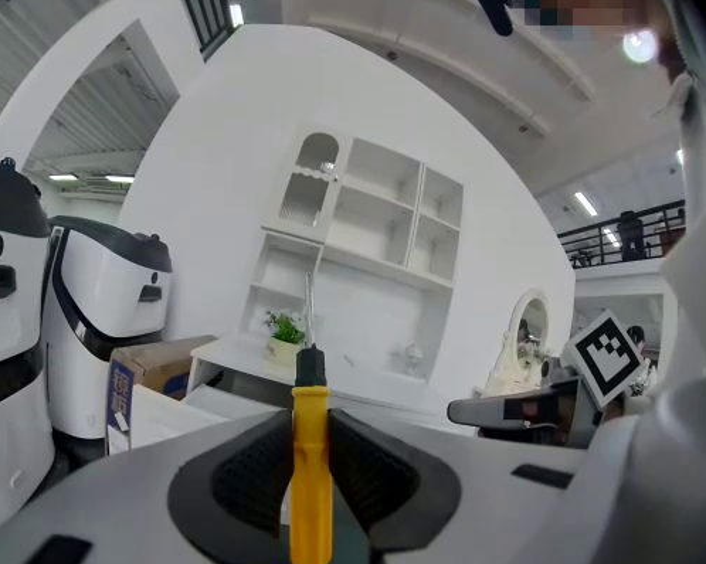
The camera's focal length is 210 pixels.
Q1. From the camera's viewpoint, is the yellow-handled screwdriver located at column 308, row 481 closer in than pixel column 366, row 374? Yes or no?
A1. Yes

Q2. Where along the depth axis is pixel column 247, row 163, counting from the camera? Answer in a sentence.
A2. Pixel column 247, row 163 sits 45.4 inches from the camera.

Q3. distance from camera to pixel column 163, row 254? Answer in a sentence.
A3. The depth at pixel column 163, row 254 is 28.4 inches.

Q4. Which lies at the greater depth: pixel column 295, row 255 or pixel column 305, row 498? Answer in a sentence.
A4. Between pixel column 305, row 498 and pixel column 295, row 255, the one that lies farther from the camera is pixel column 295, row 255.

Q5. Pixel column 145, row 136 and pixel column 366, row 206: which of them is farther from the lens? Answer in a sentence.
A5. Looking at pixel column 145, row 136 and pixel column 366, row 206, the one further back is pixel column 145, row 136.

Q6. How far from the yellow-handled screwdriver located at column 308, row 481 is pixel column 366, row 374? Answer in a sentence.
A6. Measured in 3D, the distance from pixel column 366, row 374 to the yellow-handled screwdriver located at column 308, row 481 is 33.1 inches.

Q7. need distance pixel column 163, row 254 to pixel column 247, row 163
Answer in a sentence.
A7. The vector from pixel column 163, row 254 to pixel column 247, row 163 has a length of 30.4 inches.

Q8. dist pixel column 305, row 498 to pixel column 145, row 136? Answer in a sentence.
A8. The actual distance between pixel column 305, row 498 and pixel column 145, row 136 is close to 143.3 inches.

